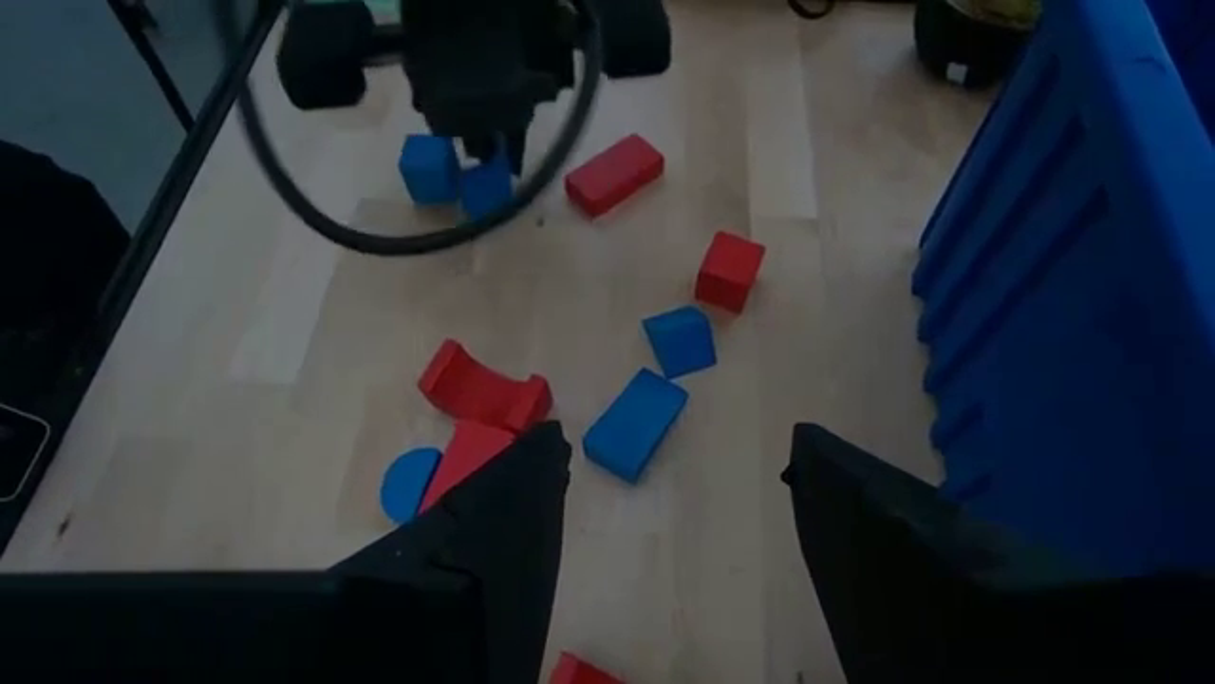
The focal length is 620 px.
1. When the wrist drifts left in the image from above the small blue cube located at (428, 164), is it going away from or toward the blue block located at (621, 439)?
away from
2. If I stand where the camera is, which way do I move my hand to go from the small blue cube located at (428, 164) to the blue block located at (621, 439), right or left?
right
3. If you scatter-plot the objects' pixel coordinates on matplotlib's default y-up axes without inverting them, which of the red block located at (627, 168) or the blue block located at (621, 439) is plotted lower?
the red block
